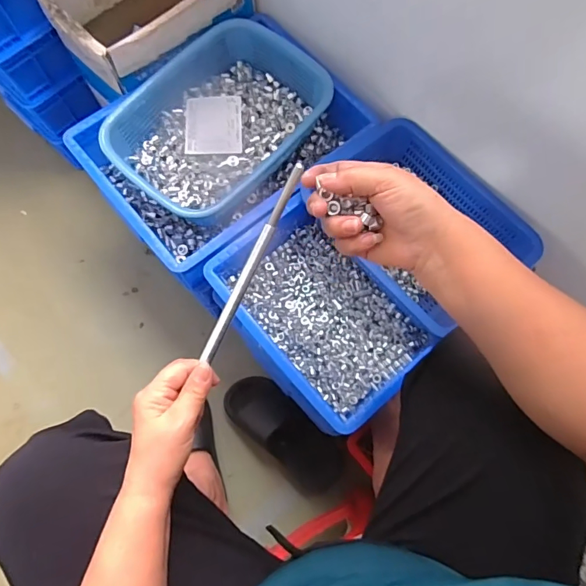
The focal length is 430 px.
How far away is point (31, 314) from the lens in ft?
2.961

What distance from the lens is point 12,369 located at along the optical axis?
0.867 metres

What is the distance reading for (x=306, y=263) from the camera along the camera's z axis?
72.1cm

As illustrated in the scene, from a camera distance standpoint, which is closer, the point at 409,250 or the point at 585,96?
the point at 409,250

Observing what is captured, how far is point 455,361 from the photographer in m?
0.433

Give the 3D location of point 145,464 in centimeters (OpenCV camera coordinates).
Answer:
(-12.6, 14.6, 37.1)

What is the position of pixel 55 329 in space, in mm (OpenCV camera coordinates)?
(-490, 75, 895)

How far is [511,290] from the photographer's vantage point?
0.327 meters

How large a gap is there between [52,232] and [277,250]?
56.7 cm

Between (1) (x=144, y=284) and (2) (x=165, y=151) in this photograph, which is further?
(1) (x=144, y=284)

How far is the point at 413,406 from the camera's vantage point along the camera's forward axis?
459 mm

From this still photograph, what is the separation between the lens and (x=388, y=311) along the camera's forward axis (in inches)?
26.37

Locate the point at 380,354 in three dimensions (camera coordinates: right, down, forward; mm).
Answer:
(131, 92, 651)

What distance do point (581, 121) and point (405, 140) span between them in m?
0.245

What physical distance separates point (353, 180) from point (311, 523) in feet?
2.190

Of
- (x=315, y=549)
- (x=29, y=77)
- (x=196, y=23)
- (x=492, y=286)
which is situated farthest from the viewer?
(x=29, y=77)

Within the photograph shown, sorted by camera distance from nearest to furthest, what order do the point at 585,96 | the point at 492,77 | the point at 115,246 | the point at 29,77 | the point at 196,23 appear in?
1. the point at 585,96
2. the point at 492,77
3. the point at 196,23
4. the point at 29,77
5. the point at 115,246

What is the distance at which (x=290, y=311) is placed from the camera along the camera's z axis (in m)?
0.692

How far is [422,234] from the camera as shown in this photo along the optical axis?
34.5 centimetres

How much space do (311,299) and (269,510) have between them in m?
0.408

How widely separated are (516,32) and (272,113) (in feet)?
1.221

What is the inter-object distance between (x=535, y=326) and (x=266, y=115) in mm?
580

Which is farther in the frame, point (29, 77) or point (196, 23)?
point (29, 77)
